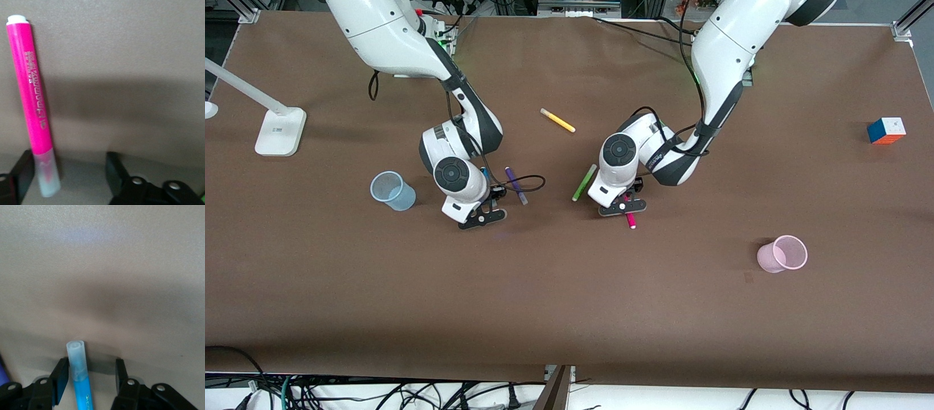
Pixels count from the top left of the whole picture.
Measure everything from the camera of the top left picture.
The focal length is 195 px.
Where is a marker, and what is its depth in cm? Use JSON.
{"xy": [33, 105], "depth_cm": 13.6}
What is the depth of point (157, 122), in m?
0.14
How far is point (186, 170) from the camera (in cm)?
14.7
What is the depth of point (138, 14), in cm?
12.5
